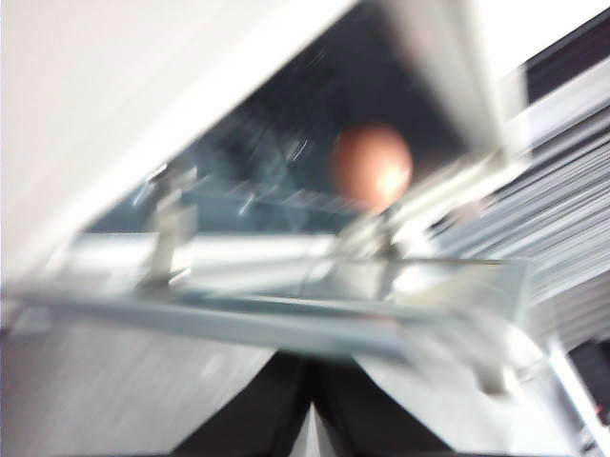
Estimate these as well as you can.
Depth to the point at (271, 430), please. 7 cm
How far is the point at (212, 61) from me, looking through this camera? 10 cm
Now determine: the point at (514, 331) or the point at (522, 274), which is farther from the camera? The point at (522, 274)
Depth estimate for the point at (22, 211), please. 12 cm
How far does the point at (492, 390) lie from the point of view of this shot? 12 cm
